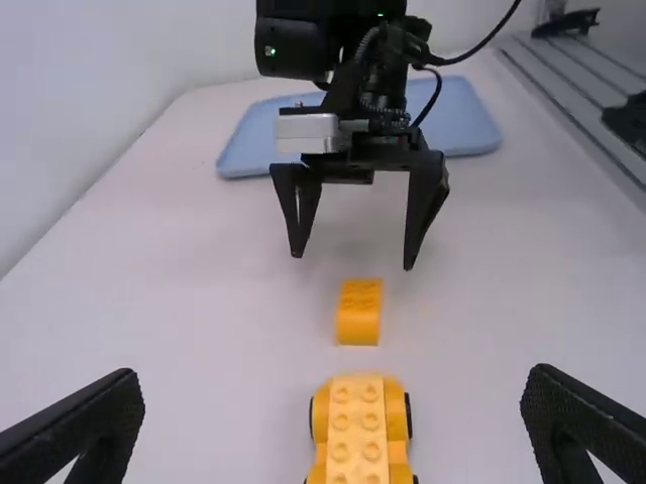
How far left or right of the fingertips is the yellow block at 359,297, in inches? Reply in plain English.
Roughly 0.8 inches right for the yellow block at 359,297.
From the fingertips, how far forward (along the gripper axis) is the yellow block at 359,297, in inches? Reply in plain English.
That'd be 7.5 inches.
